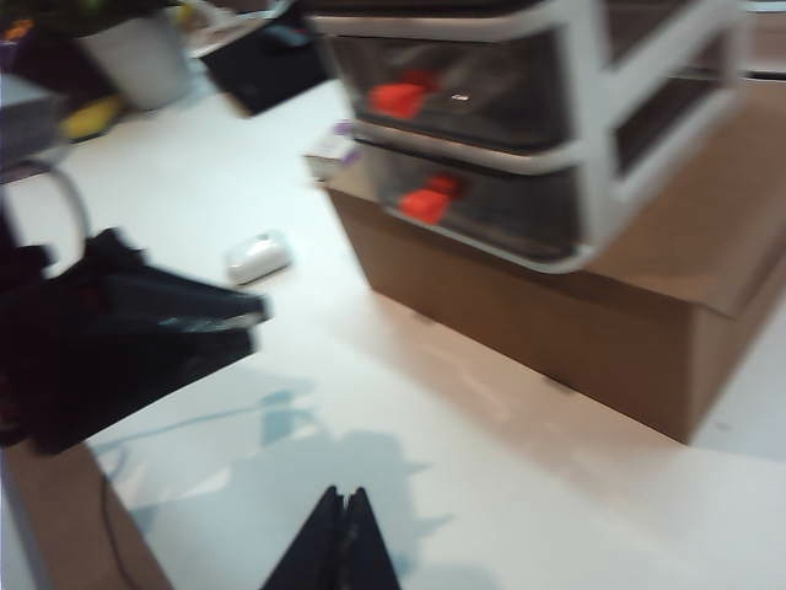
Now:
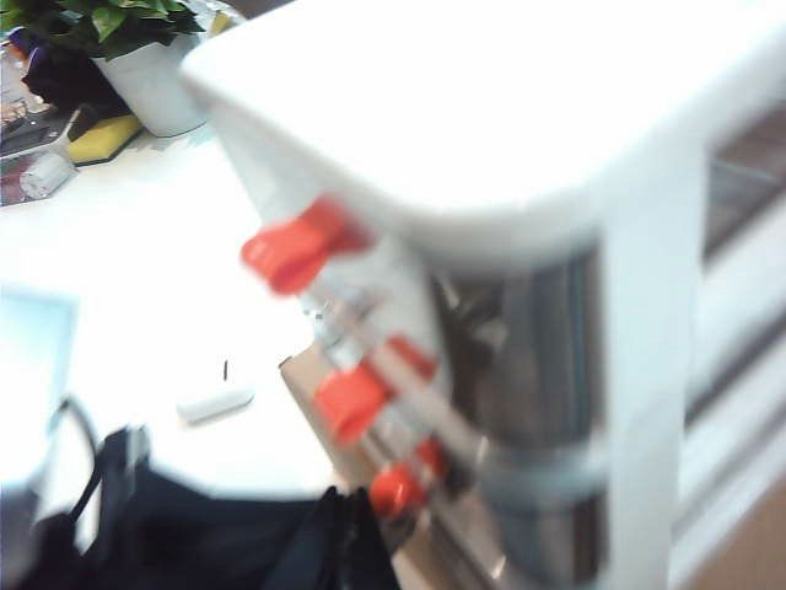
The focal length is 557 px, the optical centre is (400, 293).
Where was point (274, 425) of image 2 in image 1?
[312, 274]
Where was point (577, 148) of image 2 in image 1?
out of view
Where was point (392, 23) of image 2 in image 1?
out of view
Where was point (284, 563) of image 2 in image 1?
on the gripper
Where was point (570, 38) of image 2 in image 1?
out of view
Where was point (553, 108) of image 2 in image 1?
out of view
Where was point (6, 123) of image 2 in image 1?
out of view
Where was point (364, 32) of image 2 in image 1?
out of view
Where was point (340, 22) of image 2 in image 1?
out of view
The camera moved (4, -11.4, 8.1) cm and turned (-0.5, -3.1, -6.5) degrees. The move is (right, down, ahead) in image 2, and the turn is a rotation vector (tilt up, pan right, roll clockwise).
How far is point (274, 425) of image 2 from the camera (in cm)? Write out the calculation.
In image 1: (312, 274)
Lens distortion: small
Without the rotation = (312, 274) rotated by (0.5, 3.1, 6.5) degrees = (346, 261)
Parallax in y = 261 - 425 = -164 px
Pixels from centre = 261 - 293 = -32 px
Depth = (focal length · move down - pixels from centre · move ahead) / parallax = (557 · (-11.4) - (-32) · 8.1) / (-164) = (-6349.8 - (-259.2)) / (-164) = -6090.6 / (-164) = 37.1 cm
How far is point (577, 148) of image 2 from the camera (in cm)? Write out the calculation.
In image 1: out of view, so can't triangulate
Depth ≈ 6.5 cm
